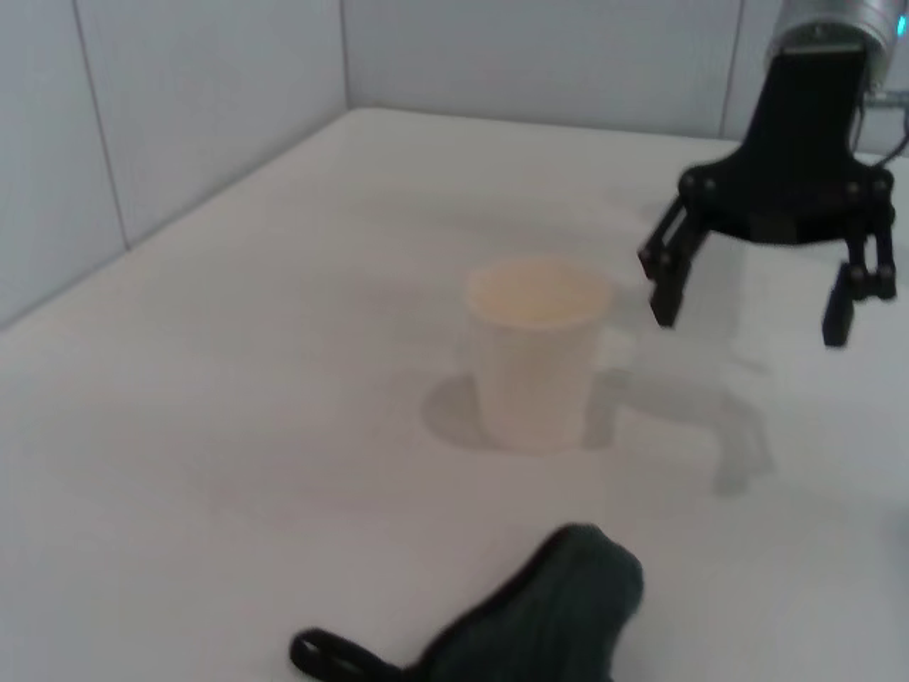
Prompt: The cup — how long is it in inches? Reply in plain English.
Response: It's about 3.9 in long.

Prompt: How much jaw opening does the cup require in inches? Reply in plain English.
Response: I'd say 2.4 in.

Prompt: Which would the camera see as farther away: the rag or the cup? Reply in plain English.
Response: That would be the cup.

